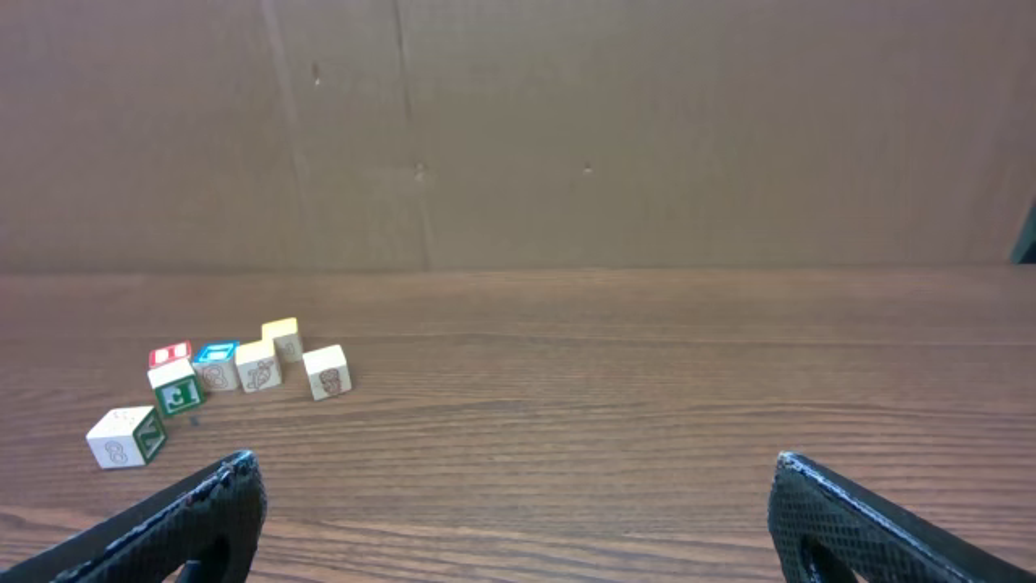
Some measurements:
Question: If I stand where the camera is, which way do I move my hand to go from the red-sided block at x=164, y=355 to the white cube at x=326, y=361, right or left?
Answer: right

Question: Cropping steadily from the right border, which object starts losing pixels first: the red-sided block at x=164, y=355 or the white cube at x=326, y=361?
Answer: the white cube

